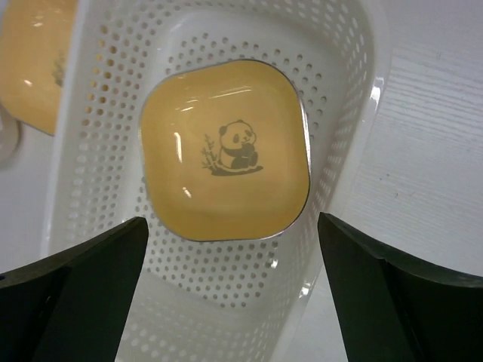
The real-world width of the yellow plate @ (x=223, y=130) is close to 137 mm.
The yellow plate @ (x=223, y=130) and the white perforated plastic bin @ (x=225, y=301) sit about 182 mm from each other.
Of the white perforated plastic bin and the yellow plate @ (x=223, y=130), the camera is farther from the white perforated plastic bin.
